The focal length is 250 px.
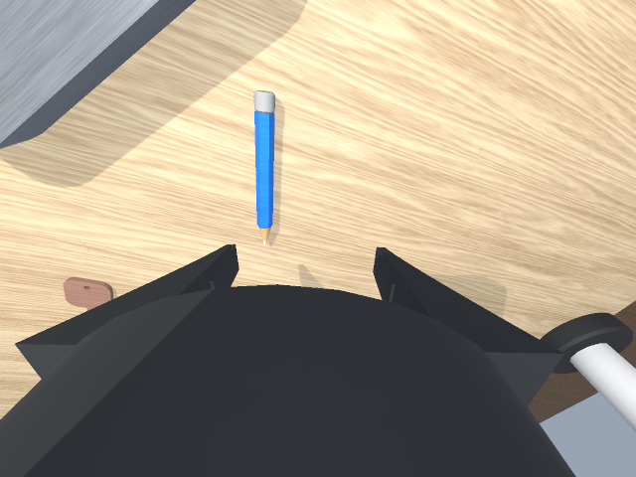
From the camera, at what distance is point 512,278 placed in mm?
220

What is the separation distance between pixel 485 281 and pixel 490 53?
171 mm

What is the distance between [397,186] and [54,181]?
190 millimetres

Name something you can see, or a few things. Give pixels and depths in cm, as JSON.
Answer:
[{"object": "pencil", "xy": [264, 159], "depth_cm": 12.9}, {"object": "key", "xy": [86, 292], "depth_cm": 17.4}]

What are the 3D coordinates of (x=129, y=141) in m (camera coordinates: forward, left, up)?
(0.126, 0.094, 0.048)

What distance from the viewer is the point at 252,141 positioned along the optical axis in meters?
0.132

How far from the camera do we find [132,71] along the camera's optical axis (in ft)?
0.362

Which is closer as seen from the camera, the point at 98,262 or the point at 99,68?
the point at 99,68

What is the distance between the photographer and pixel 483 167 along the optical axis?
155 mm

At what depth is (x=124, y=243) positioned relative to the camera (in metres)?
0.159

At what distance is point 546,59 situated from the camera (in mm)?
125

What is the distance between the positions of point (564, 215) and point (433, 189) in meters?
0.111

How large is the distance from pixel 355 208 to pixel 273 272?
0.250 feet

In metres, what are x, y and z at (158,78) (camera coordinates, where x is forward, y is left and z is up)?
(0.113, 0.071, 0.072)

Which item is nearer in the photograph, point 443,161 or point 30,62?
point 30,62

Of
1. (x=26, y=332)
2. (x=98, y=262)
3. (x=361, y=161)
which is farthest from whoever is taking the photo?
(x=26, y=332)

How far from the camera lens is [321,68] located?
11.7 centimetres

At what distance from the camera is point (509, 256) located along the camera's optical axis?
0.204 meters
